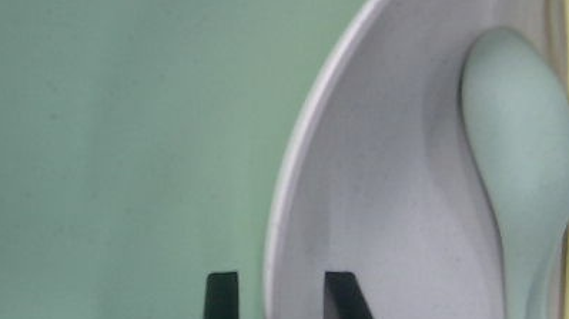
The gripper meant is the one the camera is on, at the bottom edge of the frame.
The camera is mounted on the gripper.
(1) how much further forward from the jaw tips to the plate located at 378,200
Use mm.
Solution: 17mm
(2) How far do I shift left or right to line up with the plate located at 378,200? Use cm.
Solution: Right: 2.4cm
